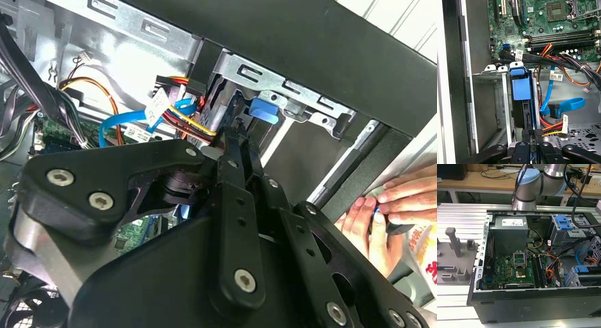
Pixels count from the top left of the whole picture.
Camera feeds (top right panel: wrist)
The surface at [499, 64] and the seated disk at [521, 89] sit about 14.8 centimeters from each other.
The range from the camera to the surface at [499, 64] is 30.1 centimeters.
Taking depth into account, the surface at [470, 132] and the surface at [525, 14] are 27.2 centimeters apart.
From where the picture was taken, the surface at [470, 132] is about 16.4 centimeters away.
